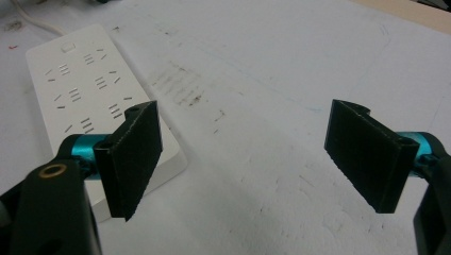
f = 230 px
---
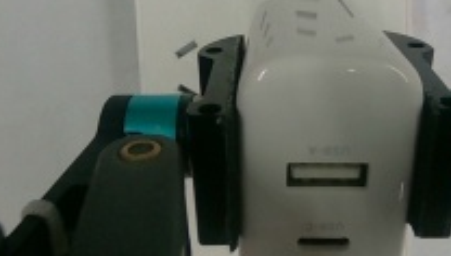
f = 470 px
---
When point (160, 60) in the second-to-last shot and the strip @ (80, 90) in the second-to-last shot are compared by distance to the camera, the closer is the strip @ (80, 90) in the second-to-last shot.
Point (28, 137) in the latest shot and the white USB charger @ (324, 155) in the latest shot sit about 6.0 inches from each other.
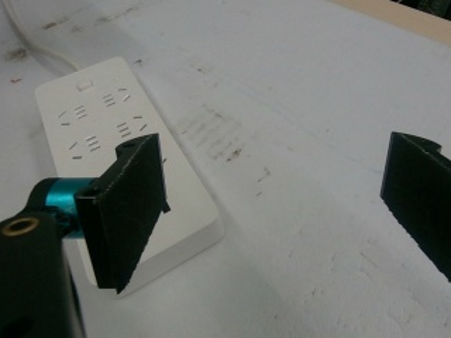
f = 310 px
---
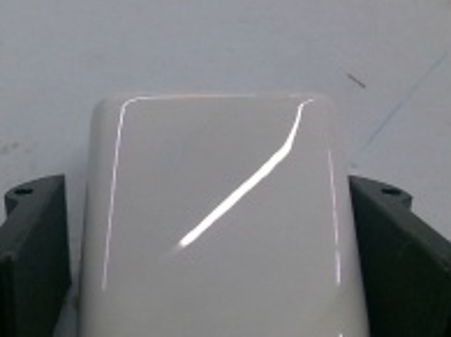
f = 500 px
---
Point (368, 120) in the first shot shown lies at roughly 3.3 inches from the camera.
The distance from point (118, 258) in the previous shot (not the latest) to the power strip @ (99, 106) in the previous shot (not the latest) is 8.7 inches.
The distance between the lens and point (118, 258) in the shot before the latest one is 3.2 inches.
